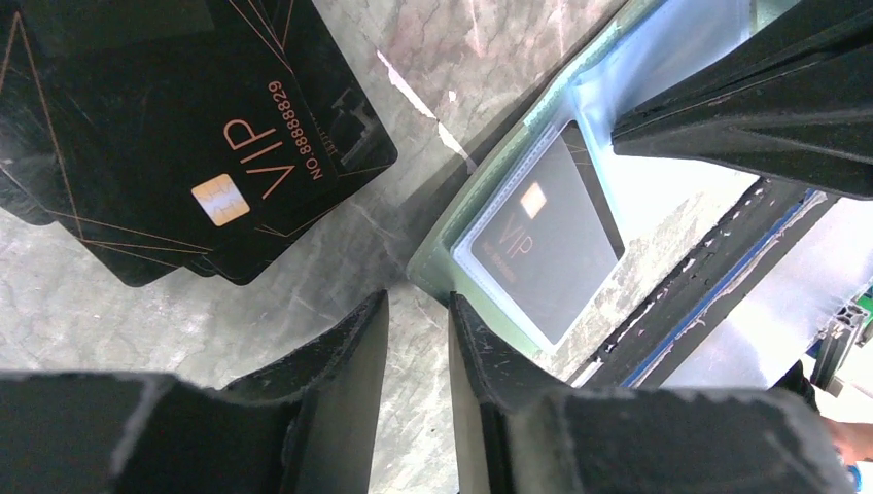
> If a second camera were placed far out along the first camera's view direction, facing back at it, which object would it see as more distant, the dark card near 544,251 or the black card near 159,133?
the black card
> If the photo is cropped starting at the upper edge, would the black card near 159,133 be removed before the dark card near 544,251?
yes
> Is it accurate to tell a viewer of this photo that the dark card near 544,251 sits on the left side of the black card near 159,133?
no
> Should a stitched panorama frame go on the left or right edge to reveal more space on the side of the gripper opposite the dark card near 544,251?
left
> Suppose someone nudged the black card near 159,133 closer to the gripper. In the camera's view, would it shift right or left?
right
